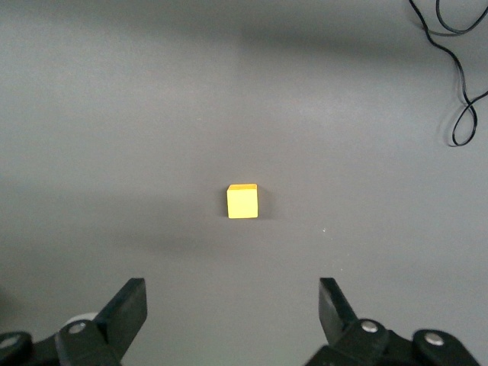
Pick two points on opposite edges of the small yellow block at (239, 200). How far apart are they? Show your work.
Actual span ≈ 5.0 cm
Opposite edges: (227, 201), (257, 200)
Apparent span = √((257 - 227)² + (201 - 200)²) = 30 px
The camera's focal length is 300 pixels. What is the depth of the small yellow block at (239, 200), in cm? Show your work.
Depth = focal length × actual span / apparent span = 300 × 5.0 / 30 = 50.0 cm
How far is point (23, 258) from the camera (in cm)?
59.3
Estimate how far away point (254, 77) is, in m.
0.513
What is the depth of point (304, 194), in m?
0.547
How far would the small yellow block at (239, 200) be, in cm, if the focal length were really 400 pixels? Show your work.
Depth = focal length × actual span / apparent span = 400 × 5.0 / 30 = 66.7 cm
